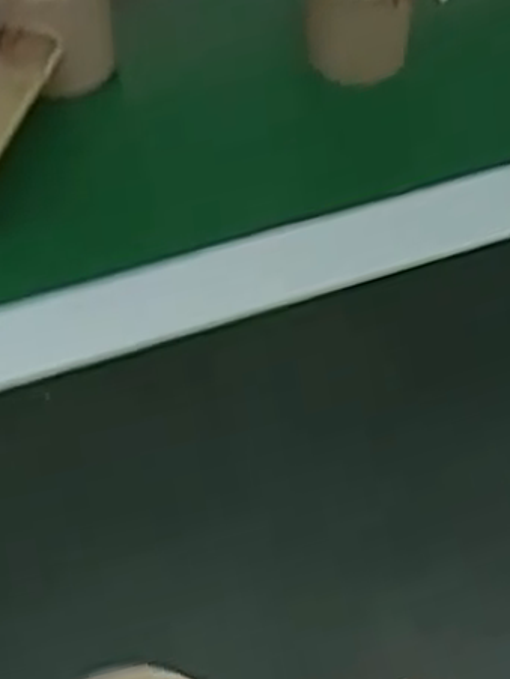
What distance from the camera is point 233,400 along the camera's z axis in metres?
0.437

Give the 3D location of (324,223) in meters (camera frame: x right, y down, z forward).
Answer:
(0.031, -0.051, 0.492)

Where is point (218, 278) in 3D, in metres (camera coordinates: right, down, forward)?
(-0.015, -0.025, 0.466)

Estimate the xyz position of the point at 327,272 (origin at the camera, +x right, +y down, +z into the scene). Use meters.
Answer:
(0.030, -0.027, 0.456)

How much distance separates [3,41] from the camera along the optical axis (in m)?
0.529

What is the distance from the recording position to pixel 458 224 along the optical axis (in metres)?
0.472

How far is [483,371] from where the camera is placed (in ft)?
1.429

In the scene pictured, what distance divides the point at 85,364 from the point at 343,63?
21.1cm

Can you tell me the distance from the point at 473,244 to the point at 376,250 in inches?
1.56

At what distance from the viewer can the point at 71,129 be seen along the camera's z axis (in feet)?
2.391

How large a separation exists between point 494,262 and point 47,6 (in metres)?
0.235

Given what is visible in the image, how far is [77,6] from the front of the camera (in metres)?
0.529

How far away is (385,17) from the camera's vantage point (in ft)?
1.738

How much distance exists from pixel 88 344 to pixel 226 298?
0.059 m

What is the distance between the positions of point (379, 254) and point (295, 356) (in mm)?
59

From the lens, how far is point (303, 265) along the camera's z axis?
18.30 inches

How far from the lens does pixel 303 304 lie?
0.446 meters

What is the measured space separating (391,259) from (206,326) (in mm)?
81
